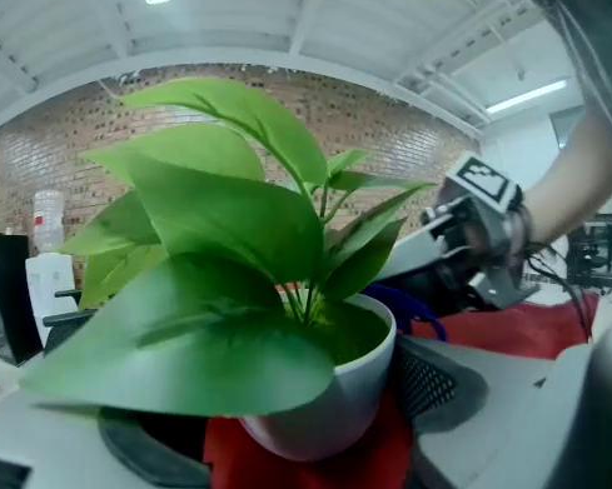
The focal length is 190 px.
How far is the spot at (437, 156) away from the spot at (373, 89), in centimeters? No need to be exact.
153 cm
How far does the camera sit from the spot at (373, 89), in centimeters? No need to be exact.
224 cm
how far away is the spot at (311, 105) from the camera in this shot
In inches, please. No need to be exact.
76 in
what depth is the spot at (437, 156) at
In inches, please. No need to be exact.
105 in
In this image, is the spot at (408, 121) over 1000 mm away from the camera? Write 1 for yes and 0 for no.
1
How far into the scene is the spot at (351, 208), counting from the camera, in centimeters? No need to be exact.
208 cm
